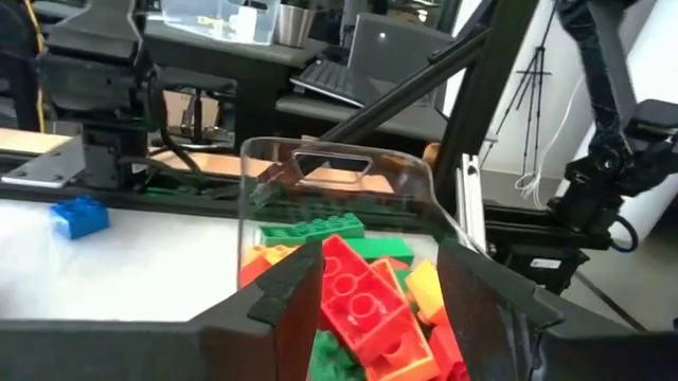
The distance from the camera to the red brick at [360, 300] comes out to 17 cm.
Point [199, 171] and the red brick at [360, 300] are 31 cm apart.
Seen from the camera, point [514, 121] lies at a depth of 314 cm.
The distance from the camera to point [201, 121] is 229 cm.
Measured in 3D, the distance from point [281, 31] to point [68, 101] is 49 cm.
